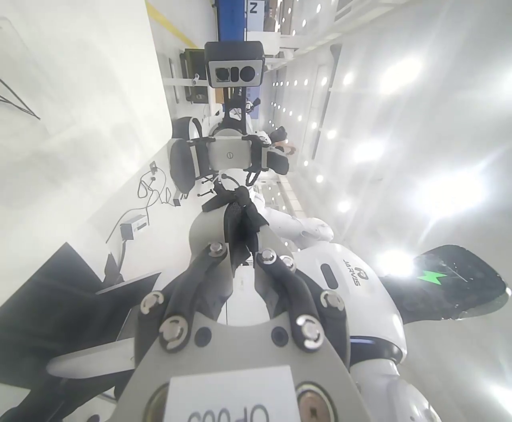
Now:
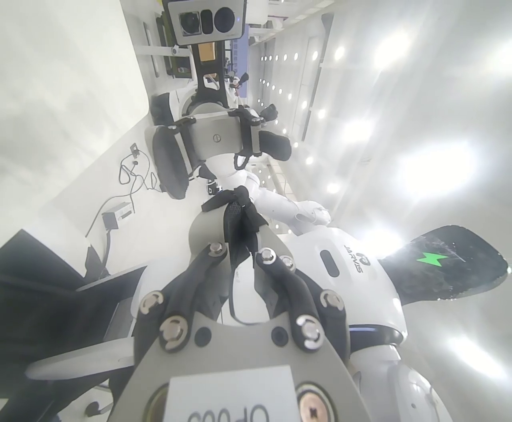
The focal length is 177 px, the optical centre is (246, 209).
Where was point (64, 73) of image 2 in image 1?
[113, 112]
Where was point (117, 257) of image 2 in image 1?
[130, 265]
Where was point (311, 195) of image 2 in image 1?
[320, 212]
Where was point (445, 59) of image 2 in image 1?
[453, 84]
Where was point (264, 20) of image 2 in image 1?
[276, 52]
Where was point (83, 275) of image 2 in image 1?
[102, 279]
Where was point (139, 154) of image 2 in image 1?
[157, 171]
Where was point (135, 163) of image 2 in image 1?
[153, 179]
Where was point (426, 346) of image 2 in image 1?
[454, 385]
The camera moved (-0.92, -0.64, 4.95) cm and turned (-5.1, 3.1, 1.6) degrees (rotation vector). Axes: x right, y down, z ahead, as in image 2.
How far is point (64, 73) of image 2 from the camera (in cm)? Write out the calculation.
Same point in image 1: (113, 112)
Lens distortion: small
Corrected for the turn = (113, 112) rotated by (5.1, -3.1, -1.6) degrees = (86, 90)
Parallax in x = 86 - 64 = 22 px
Pixels from centre = 86 - 246 = -160 px
Depth = (focal length * move right - pixels from centre * move ahead) / parallax = (177 * (-0.92) - (-160) * 4.95) / 22 = (-162.84 - (-792)) / 22 = 629.16 / 22 = 28.6 cm
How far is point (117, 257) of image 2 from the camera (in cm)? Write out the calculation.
Same point in image 1: (130, 265)
Lens distortion: small
Corrected for the turn = (130, 265) rotated by (5.1, -3.1, -1.6) degrees = (120, 253)
Parallax in y = 253 - 257 = -4 px, too small to triangulate
Depth by eye ~ 142.8 cm
